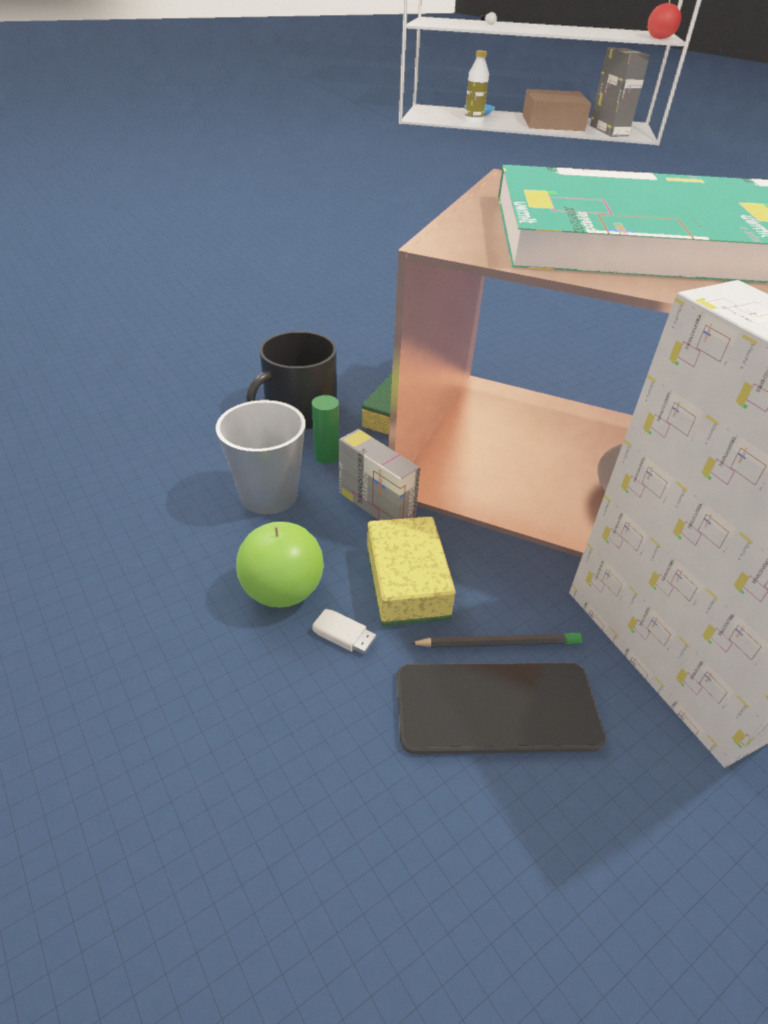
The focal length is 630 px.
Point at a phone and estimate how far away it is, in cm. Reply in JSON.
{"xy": [497, 708], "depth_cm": 47.1}
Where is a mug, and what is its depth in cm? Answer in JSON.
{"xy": [296, 379], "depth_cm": 69.4}
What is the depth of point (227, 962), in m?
0.357
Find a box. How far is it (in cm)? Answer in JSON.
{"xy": [377, 477], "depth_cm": 59.5}
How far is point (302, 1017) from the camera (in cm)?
34.0
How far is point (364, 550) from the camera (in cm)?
59.9
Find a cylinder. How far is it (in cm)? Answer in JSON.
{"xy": [326, 429], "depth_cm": 66.3}
